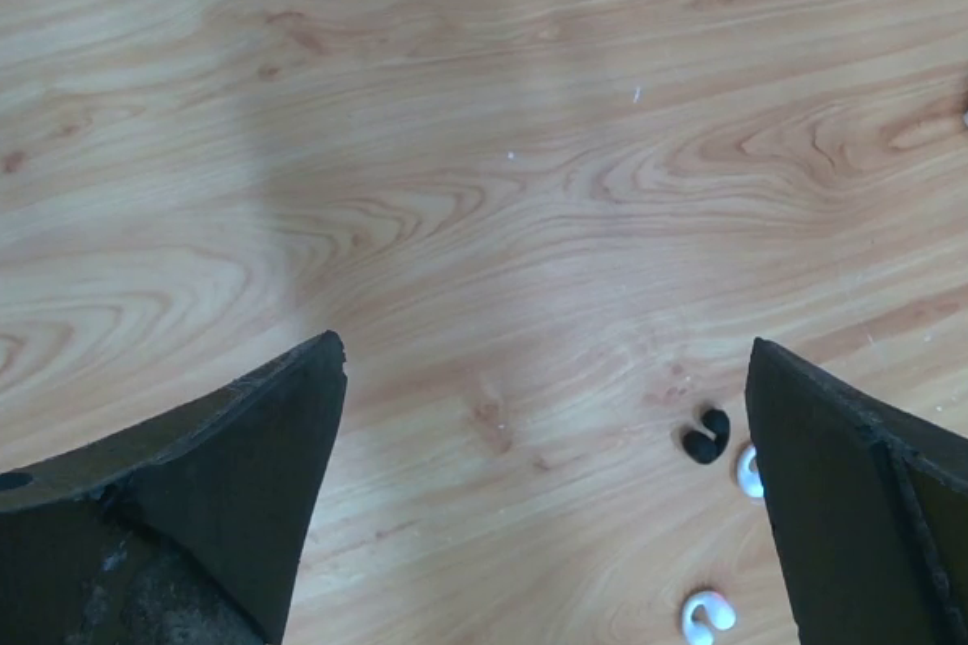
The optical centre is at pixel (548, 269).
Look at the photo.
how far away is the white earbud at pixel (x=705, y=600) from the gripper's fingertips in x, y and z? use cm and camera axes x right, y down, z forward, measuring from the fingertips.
(7.9, 14.6, 19.6)
